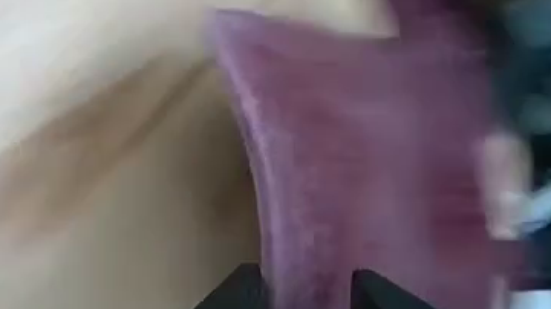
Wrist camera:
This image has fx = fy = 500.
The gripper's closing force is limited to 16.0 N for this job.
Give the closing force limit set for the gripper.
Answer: 16.0 N
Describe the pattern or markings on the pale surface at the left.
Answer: Blurry brown streaks or patches
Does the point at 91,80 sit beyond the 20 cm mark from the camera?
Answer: Nope.
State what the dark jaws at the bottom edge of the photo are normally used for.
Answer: They are normally used for gripping and holding objects.
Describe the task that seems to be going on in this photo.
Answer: A gripper seems to be handling or reaching for a piece of purple fabric-like material.
